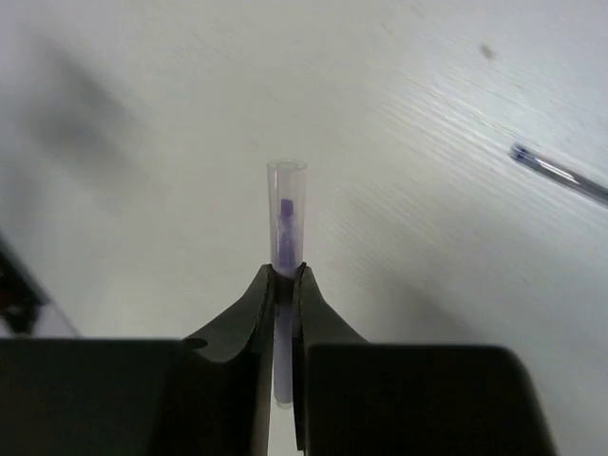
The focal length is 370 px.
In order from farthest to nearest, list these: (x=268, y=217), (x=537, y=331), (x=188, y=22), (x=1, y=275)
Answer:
(x=1, y=275)
(x=188, y=22)
(x=268, y=217)
(x=537, y=331)

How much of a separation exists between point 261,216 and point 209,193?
0.208ft

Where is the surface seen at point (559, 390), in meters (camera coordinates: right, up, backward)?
(0.160, -0.099, -0.231)

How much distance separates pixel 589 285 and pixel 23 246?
65.5cm

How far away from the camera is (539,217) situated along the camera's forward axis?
22.8 centimetres

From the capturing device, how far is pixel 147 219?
1.309 feet

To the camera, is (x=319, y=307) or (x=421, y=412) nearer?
(x=421, y=412)

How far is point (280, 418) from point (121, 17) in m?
0.437

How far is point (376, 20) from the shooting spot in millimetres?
264

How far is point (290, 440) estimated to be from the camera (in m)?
0.335

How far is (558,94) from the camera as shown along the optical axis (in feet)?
0.714

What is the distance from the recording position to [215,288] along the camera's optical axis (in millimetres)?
361

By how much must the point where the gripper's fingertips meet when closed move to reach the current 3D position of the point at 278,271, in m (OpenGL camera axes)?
(-0.003, 0.003, 0.015)

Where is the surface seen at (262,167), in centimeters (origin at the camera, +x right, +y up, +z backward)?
(-3.6, 5.7, -32.2)

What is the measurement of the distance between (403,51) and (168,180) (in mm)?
250

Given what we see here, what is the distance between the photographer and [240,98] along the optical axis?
326mm

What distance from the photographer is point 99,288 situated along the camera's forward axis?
1.486 feet

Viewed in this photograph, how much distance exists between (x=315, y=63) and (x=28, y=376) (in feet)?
0.974

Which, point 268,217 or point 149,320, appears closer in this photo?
point 268,217

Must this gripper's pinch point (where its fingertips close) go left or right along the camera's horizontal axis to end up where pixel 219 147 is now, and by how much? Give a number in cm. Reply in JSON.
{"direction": "left", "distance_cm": 7.1}

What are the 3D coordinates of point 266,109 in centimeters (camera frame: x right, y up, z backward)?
(-3.2, 10.5, -31.5)

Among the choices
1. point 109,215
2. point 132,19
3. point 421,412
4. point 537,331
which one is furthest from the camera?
point 109,215

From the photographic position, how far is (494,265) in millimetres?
242

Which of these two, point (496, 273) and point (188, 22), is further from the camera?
point (188, 22)

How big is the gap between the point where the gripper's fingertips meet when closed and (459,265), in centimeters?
15.3

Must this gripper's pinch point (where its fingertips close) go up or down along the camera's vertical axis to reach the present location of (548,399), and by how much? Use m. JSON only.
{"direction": "down", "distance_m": 0.089}

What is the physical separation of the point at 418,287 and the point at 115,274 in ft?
1.140
